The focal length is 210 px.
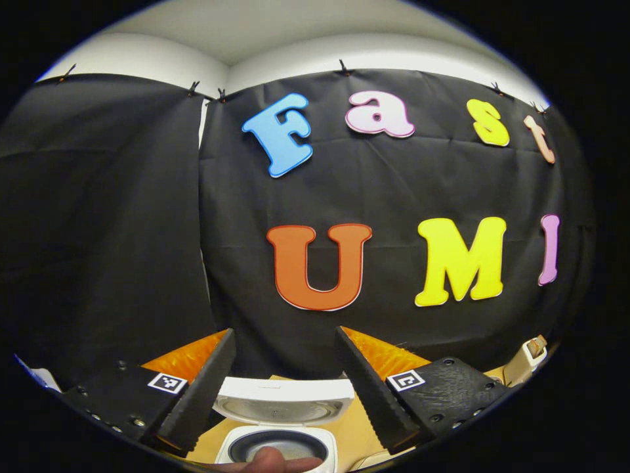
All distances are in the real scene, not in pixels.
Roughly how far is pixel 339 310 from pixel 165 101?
1.06 m

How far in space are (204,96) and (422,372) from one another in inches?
42.91

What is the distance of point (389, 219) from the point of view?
1.944 ft

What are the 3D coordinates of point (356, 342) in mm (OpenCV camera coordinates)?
(29, 77, 117)

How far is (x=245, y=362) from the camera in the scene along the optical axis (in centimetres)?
65.3

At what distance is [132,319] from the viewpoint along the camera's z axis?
15.74 inches

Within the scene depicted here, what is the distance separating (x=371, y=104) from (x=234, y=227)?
696mm

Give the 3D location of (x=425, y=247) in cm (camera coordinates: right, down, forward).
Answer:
(33.1, 3.8, 56.3)

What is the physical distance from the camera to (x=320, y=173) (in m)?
0.63

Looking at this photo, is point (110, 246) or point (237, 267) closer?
point (110, 246)

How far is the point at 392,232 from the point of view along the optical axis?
590 millimetres

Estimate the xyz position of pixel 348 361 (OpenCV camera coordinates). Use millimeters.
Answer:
(23, 88, 109)

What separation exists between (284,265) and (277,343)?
1.024 feet

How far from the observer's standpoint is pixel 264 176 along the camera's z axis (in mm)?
659

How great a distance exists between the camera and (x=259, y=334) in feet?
2.08

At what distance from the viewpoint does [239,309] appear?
2.172 feet

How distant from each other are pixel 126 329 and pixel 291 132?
90.9 cm

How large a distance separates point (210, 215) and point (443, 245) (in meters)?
0.78

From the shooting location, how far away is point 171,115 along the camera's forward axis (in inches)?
20.41

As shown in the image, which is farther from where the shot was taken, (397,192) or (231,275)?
(231,275)

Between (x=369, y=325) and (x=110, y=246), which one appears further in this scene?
(x=369, y=325)
